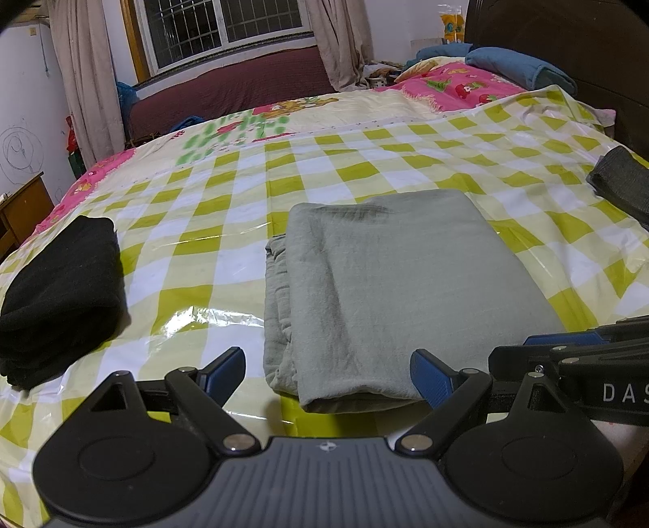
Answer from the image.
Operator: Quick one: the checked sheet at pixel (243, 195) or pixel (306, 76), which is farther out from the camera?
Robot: Pixel (306, 76).
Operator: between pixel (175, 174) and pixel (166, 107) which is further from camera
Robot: Pixel (166, 107).
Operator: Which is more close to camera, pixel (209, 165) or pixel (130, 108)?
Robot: Pixel (209, 165).
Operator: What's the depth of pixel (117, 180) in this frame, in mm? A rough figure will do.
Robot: 681 mm.
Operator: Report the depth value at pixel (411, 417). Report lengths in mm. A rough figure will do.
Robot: 154 mm.
